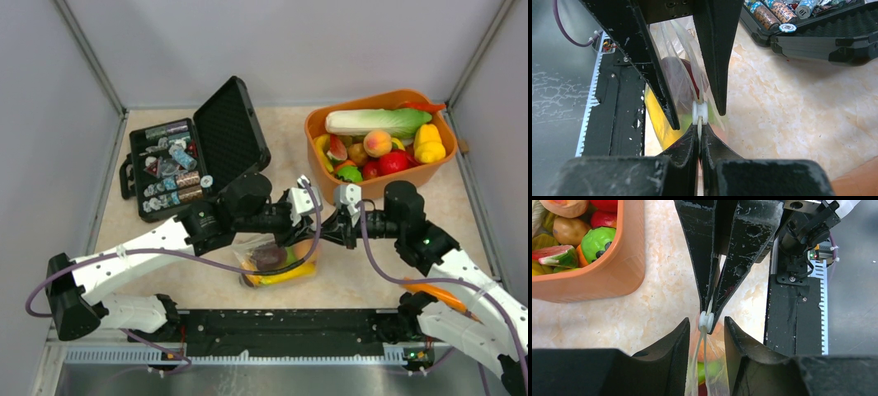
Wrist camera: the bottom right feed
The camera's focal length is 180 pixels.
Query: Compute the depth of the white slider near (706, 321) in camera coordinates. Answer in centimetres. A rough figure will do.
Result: Approximately 15 centimetres.
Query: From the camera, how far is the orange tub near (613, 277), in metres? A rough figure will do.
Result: Approximately 0.31 metres.
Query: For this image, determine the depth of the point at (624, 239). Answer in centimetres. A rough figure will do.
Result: Approximately 29 centimetres.
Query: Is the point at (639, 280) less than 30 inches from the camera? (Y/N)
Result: Y.
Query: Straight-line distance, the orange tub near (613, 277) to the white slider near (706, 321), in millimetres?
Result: Approximately 231 millimetres.
